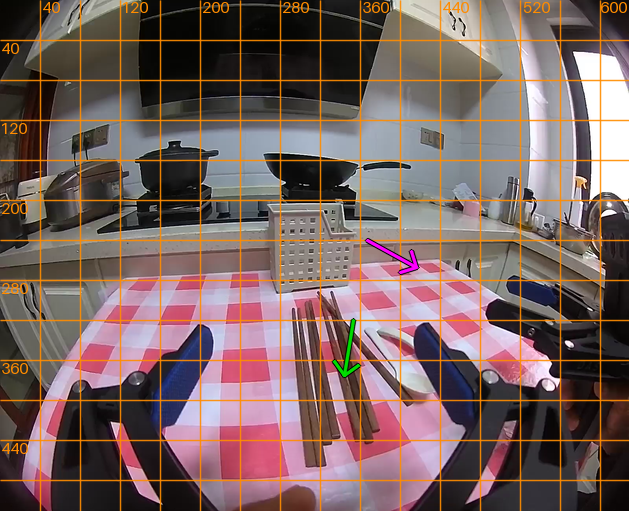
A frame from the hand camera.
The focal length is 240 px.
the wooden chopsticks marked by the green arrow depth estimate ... 24.7cm
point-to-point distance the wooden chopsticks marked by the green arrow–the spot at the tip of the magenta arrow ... 41.3cm
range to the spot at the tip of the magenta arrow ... 57.4cm
